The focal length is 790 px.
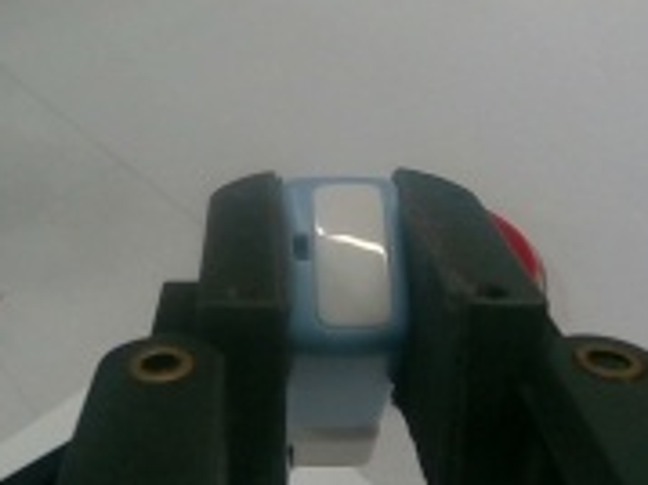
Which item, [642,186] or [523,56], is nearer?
[642,186]

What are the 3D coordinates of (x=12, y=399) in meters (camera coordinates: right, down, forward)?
(-0.103, 0.052, 0.255)

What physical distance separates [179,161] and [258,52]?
9.5 cm

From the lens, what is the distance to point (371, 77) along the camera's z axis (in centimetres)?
37.9

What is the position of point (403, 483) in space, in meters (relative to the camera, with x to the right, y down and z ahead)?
(0.021, 0.066, 0.221)

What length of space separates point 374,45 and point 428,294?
33.7 cm

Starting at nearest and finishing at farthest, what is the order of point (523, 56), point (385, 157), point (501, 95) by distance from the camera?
1. point (385, 157)
2. point (501, 95)
3. point (523, 56)

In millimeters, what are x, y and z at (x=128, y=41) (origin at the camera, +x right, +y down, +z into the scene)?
(-111, -114, 433)

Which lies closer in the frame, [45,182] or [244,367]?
[244,367]

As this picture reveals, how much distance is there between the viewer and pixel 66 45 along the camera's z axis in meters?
0.438

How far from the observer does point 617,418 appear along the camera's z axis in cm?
6.6

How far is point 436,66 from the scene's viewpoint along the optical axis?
380mm

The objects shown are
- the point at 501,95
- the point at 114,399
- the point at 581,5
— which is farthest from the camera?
the point at 581,5

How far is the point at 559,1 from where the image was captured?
1.360 feet

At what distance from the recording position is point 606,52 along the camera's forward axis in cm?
37.2

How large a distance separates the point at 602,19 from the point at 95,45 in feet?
0.889

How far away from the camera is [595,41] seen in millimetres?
380

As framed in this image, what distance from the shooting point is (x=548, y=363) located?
74mm

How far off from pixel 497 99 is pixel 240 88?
0.123 metres

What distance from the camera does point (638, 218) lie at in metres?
0.288

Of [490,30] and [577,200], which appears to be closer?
[577,200]

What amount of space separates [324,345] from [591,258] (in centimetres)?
20.8

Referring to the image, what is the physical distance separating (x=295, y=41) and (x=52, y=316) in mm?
206
